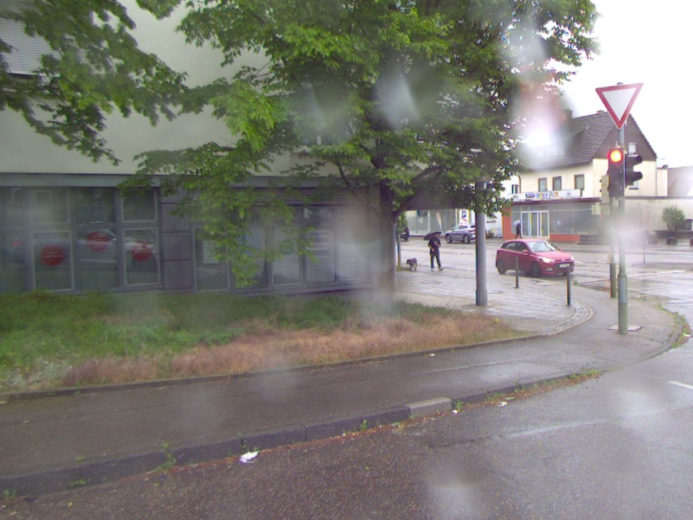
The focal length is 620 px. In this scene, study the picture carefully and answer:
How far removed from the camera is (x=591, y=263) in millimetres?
26245

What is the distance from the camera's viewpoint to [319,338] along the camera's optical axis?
769 centimetres

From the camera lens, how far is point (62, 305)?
9679 millimetres

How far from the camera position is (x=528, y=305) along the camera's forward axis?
13.6 metres

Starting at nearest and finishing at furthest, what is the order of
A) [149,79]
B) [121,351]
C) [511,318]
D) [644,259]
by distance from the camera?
[121,351], [149,79], [511,318], [644,259]

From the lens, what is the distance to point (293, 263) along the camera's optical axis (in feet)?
43.3

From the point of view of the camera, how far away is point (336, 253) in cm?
1342

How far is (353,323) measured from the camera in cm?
838

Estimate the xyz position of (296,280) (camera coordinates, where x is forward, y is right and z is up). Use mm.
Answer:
(13002, -970, -392)

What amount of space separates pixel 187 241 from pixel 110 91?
5.38 meters

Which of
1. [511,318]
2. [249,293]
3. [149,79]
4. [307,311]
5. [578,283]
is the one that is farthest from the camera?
[578,283]

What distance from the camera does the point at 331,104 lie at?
297 inches

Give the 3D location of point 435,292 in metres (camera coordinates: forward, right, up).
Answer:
(16.80, 2.46, -0.86)

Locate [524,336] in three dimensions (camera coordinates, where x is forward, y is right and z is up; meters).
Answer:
(9.21, 2.74, -1.15)

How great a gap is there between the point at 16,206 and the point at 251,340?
19.2 feet

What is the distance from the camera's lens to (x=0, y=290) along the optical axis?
1012 centimetres

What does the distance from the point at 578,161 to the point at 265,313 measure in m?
45.1

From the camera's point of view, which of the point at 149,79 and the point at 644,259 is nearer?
the point at 149,79

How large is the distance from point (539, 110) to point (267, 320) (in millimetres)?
5775

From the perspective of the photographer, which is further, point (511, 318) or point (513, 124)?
point (511, 318)

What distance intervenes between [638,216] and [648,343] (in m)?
41.4

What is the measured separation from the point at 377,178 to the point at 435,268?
16.9 m

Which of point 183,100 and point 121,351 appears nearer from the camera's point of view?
point 121,351
